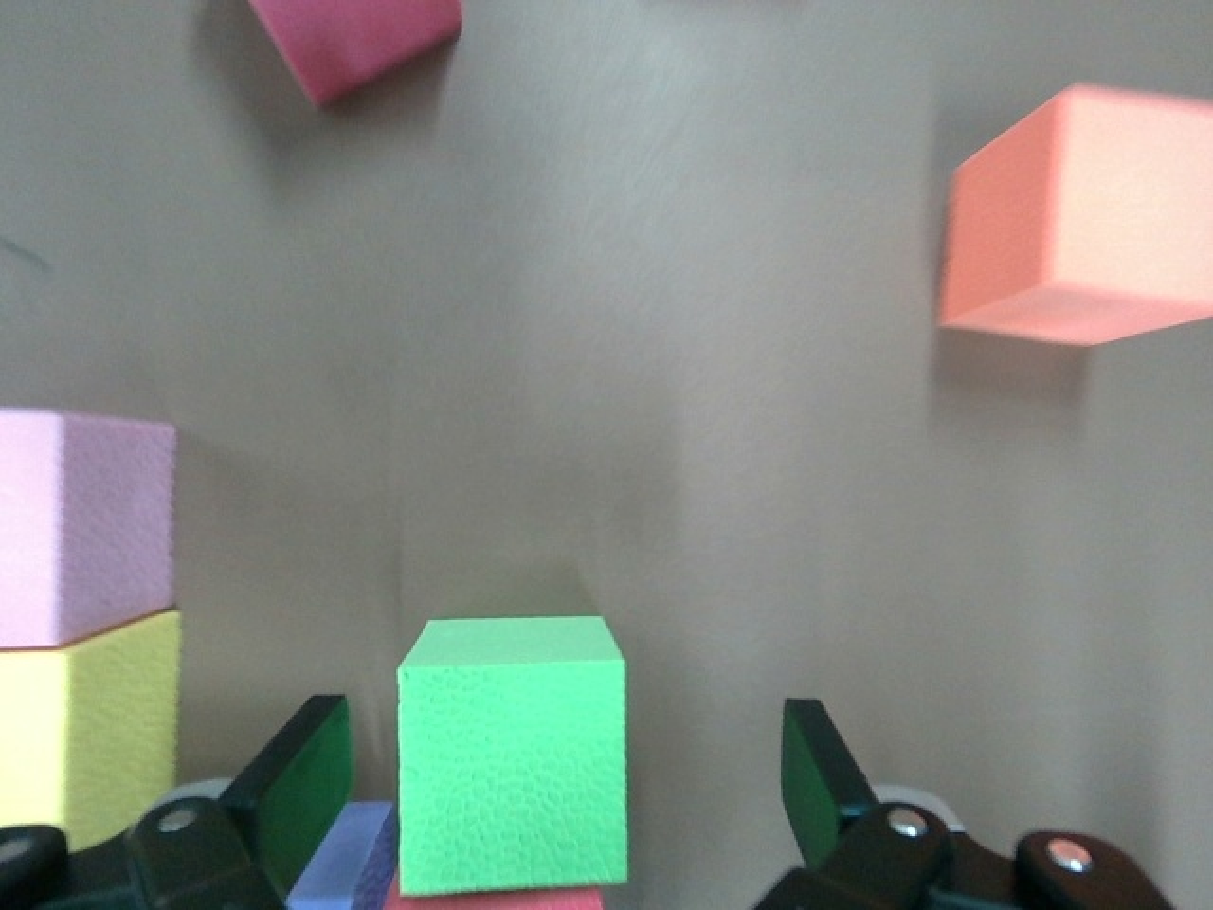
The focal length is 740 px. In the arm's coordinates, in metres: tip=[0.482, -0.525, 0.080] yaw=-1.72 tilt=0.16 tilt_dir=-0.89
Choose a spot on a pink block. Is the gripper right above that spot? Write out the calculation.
Pink block: pixel (86, 482)
Where the gripper would land: (562, 710)
Gap right in the image: about -0.125 m
Gap up in the image: about 0.060 m
Image right, in the arm's axes = (cos(yaw), sin(yaw)) = (cos(-1.72), sin(-1.72)) = (-0.149, -0.989)
Image up, in the arm's axes = (-sin(yaw), cos(yaw)) = (0.989, -0.149)
Move = gap right * image right + gap up * image up = -0.125 * (-0.149, -0.989) + 0.060 * (0.989, -0.149) = (0.078, 0.115) m
Target = tip + move = (0.482, -0.525) + (0.078, 0.115) = (0.560, -0.410) m
Length of the move = sqrt(0.078^2 + 0.115^2) = 0.139 m
Lined up (within 0.02 m)? 0.139 >= 0.02, so no
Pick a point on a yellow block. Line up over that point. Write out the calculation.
Yellow block: pixel (86, 706)
Where the gripper would land: (562, 710)
Gap right in the image: about -0.125 m
Gap up in the image: about 0.001 m
Image right, in the arm's axes = (cos(yaw), sin(yaw)) = (cos(-1.72), sin(-1.72)) = (-0.149, -0.989)
Image up, in the arm's axes = (-sin(yaw), cos(yaw)) = (0.989, -0.149)
Move = gap right * image right + gap up * image up = -0.125 * (-0.149, -0.989) + 0.001 * (0.989, -0.149) = (0.020, 0.123) m
Target = tip + move = (0.482, -0.525) + (0.020, 0.123) = (0.502, -0.402) m
Length of the move = sqrt(0.020^2 + 0.123^2) = 0.125 m
Lined up to begin with (within 0.02 m)? 0.125 >= 0.02, so no
